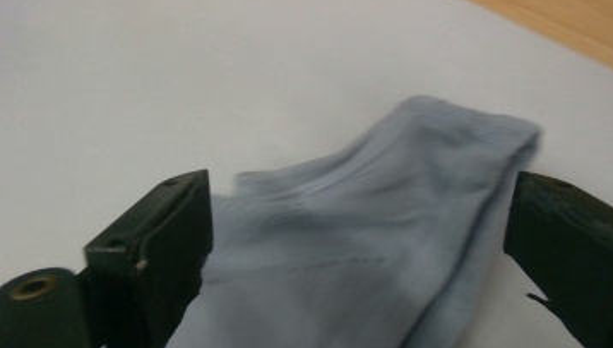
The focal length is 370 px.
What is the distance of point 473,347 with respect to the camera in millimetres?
137

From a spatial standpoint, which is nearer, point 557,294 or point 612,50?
point 557,294

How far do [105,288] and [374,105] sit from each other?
16.2 cm

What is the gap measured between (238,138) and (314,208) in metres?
0.067

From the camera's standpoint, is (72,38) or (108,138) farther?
(72,38)

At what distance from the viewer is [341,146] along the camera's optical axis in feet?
0.620

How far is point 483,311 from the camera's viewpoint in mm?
142

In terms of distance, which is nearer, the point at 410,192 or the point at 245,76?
the point at 410,192

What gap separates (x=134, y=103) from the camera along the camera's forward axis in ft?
0.756

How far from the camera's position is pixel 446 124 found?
0.172 m

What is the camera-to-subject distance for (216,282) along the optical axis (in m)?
0.159

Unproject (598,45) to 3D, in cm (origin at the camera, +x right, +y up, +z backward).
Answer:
(17.7, 7.8, -21.6)

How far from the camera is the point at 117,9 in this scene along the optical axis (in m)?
0.282

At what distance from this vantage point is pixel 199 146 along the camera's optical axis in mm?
205

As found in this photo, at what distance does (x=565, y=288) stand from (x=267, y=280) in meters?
0.109

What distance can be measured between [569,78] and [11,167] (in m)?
0.313

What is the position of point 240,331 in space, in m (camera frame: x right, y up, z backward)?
(-0.026, -0.062, -0.148)

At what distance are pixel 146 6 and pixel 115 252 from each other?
10.66 inches

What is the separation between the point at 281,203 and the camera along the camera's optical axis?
0.555ft

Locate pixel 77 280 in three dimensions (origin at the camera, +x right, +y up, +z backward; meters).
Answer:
(-0.039, -0.018, -0.065)

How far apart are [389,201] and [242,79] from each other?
0.391ft

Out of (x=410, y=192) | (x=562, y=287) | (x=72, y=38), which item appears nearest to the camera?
(x=562, y=287)

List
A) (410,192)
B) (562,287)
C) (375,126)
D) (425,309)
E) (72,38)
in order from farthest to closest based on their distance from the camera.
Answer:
(72,38) → (375,126) → (410,192) → (425,309) → (562,287)
